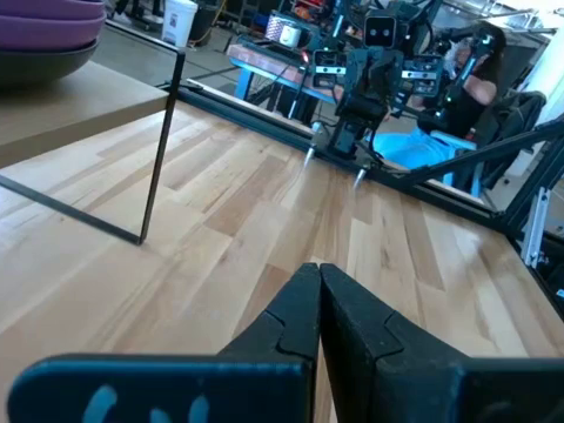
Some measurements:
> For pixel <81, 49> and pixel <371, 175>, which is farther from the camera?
Pixel <371, 175> is the more distant one.
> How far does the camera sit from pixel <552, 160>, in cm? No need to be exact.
Roughly 68 centimetres from the viewpoint.
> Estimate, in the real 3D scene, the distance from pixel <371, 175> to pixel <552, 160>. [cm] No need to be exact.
I get 32 centimetres.
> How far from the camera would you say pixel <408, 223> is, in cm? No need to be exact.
63 centimetres, roughly.
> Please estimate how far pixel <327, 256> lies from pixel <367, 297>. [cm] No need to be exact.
That's roughly 38 centimetres.
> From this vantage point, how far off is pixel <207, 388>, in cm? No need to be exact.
Roughly 3 centimetres from the viewpoint.
